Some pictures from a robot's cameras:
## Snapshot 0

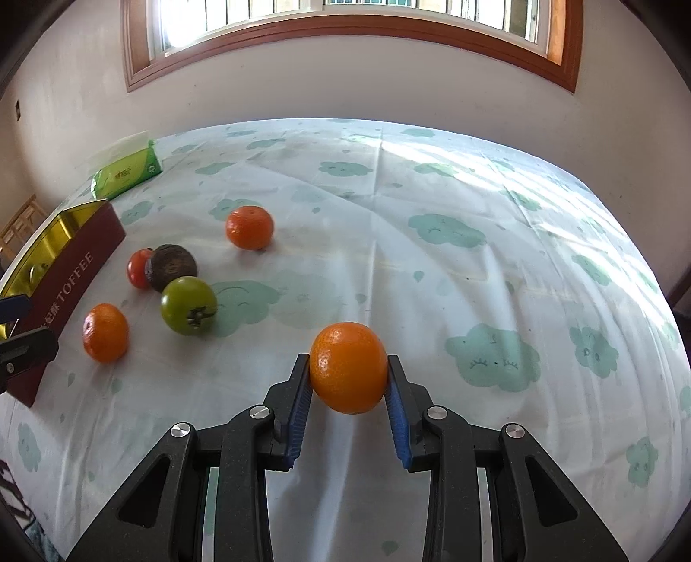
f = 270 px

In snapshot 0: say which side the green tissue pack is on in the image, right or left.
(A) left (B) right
A

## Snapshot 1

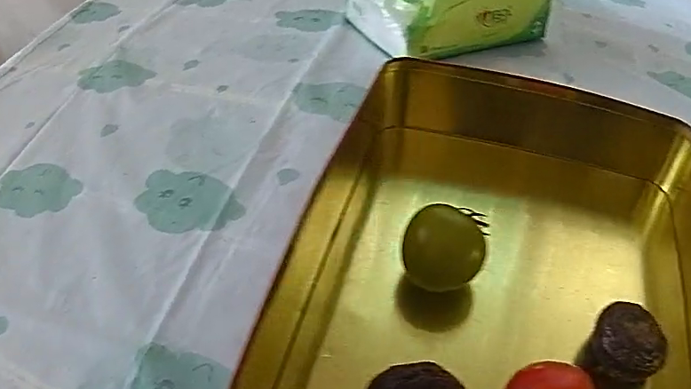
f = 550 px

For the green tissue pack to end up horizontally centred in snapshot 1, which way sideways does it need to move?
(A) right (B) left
B

